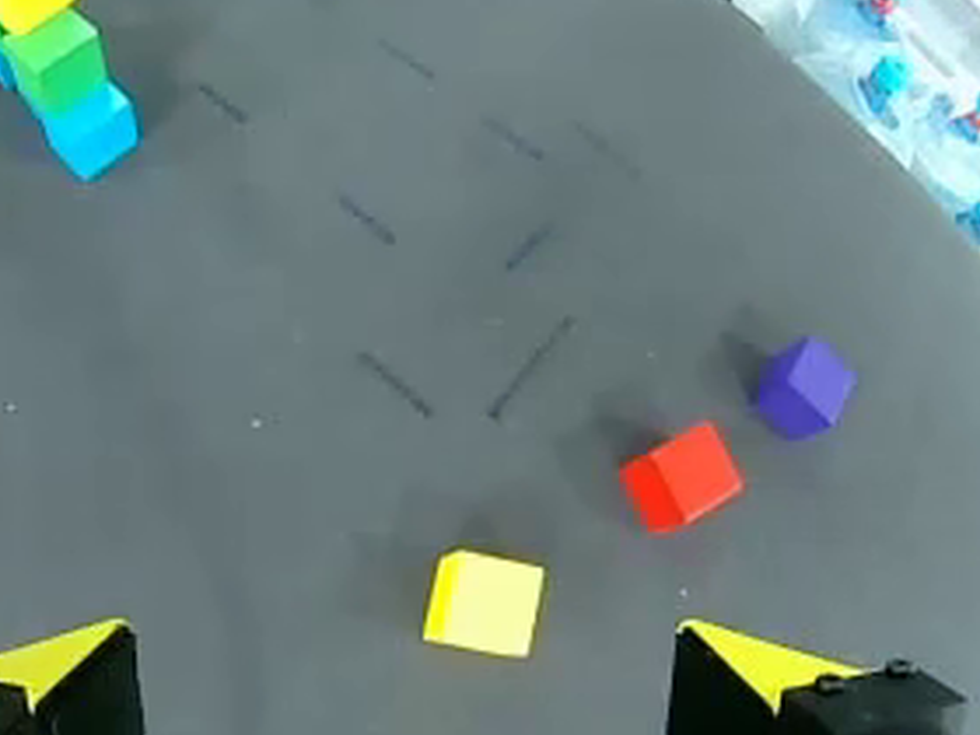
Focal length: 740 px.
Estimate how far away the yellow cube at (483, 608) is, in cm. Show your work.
Physical span ~ 3.0 cm
Edge pixels: (475, 648), (495, 559)
Span in pixels = sqrt((495 - 475)**2 + (648 - 559)**2) = 91 px
Distance from the camera = focal length * physical span / span in pixels = 740 * 3.0 / 91 = 24.4 cm
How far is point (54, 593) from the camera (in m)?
0.231
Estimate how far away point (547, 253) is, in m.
0.314
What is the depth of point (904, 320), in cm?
35.0
